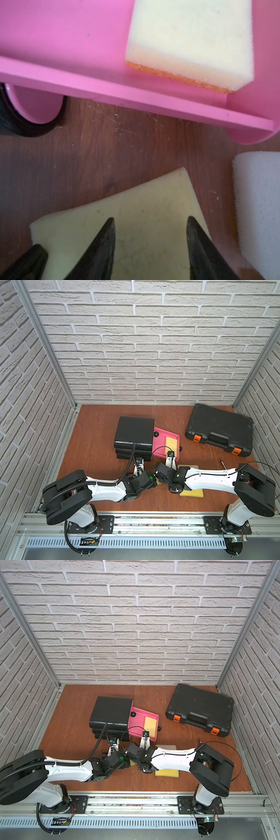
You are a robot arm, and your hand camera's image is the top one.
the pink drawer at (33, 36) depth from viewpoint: 3.3 in.
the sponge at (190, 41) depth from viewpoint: 3.3 in.
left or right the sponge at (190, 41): Right.
